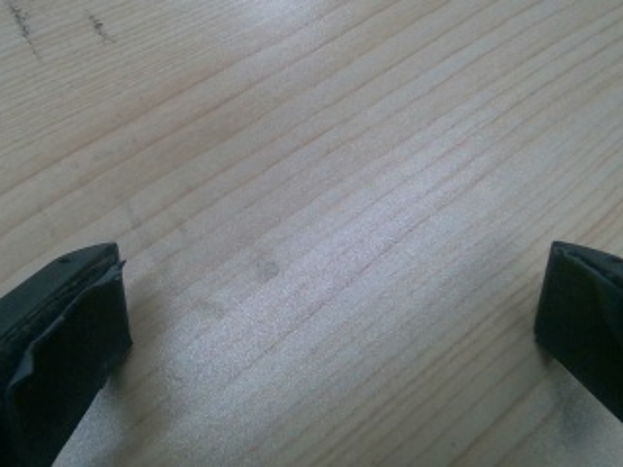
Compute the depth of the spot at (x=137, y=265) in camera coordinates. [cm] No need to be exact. 10 cm
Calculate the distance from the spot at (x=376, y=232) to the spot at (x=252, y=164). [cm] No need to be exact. 4 cm
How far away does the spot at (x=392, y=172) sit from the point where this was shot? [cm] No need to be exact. 12 cm
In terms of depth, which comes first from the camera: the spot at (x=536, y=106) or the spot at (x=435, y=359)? the spot at (x=435, y=359)
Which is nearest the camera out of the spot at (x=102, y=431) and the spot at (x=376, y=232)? the spot at (x=102, y=431)
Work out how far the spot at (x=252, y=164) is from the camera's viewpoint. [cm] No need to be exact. 11 cm
